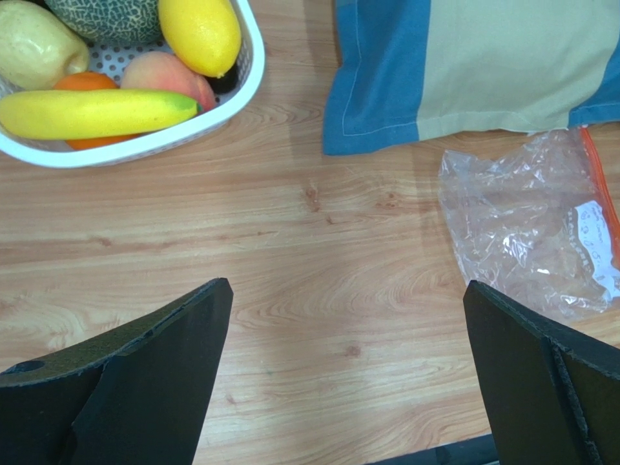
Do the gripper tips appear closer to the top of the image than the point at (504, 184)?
No.
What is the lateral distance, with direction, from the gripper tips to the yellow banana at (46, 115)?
Approximately 227 mm left.
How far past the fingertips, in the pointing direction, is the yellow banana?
Approx. 185 mm.
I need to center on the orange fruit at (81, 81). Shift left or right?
I'd say left.
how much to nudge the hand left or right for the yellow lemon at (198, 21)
From here, 128 mm left.
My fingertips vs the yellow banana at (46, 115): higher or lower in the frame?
In the frame, the fingertips appear lower than the yellow banana at (46, 115).
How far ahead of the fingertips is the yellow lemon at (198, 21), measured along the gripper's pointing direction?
278 mm forward.
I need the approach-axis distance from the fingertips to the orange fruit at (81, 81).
About 244 mm.
